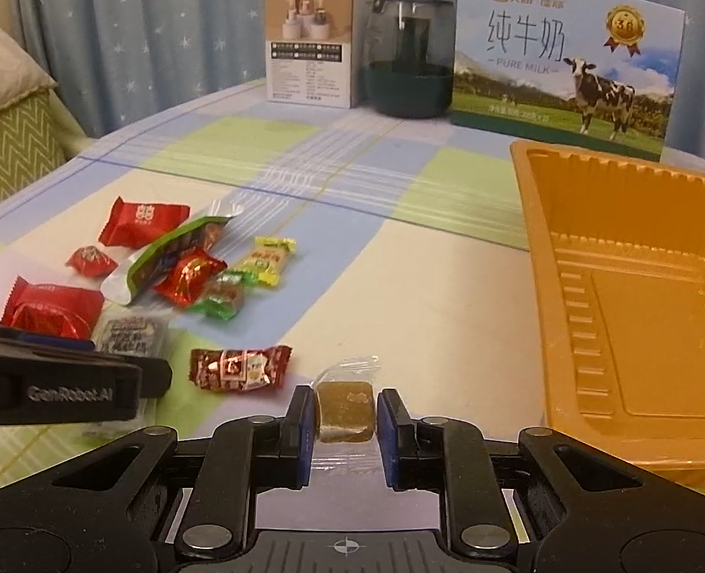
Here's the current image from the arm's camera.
What's the length of the vector from the desk located at [411, 241] to the surface at [117, 72]? A rough figure will do.
approximately 113cm
Quick one: depth of the desk located at [411, 241]? A rough figure will do.
approximately 35cm
Is the camera more than 70cm away from the surface at [145, 62]? Yes or no?
yes
Compute the norm of the vector from the orange tray located at [550, 291] to the surface at [546, 352]. A rough figure will do.
approximately 4cm
How far from the camera would you say the orange tray located at [550, 291] is? A rough figure will do.
approximately 20cm
Estimate depth: the surface at [432, 126]. A rough figure will do.
approximately 57cm
